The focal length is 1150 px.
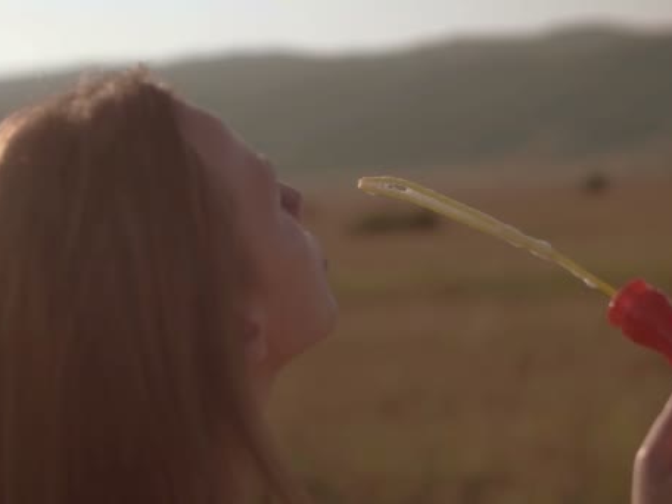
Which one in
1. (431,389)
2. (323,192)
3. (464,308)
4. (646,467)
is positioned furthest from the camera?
(323,192)

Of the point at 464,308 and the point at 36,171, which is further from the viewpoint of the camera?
the point at 464,308

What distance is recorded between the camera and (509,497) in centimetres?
552

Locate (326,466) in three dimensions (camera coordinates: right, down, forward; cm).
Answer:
(-5, 116, 621)

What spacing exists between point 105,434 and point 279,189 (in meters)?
0.46

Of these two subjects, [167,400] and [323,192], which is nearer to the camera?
[167,400]

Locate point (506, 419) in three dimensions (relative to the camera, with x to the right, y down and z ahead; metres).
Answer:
(1.03, 1.02, 6.96)

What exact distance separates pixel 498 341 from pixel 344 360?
1286 millimetres

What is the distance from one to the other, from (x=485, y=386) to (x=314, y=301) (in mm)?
6287

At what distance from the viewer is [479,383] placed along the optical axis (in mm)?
7979

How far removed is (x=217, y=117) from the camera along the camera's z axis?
1.73 metres

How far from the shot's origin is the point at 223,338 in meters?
1.58

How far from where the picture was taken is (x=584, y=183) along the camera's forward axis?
133 feet

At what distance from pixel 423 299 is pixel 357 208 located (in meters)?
23.0

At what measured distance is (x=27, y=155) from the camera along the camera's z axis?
1.57 meters

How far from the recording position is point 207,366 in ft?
5.16

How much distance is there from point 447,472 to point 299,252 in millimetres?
4489

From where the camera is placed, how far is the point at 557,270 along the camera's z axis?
44.1ft

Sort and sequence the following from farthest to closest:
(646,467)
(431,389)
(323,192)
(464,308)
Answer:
(323,192), (464,308), (431,389), (646,467)

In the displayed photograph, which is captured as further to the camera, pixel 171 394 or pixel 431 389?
pixel 431 389

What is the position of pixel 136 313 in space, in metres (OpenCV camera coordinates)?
(-0.26, 0.08, 1.53)

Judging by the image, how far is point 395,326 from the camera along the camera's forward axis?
10.6 meters

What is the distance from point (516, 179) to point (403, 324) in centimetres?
5196
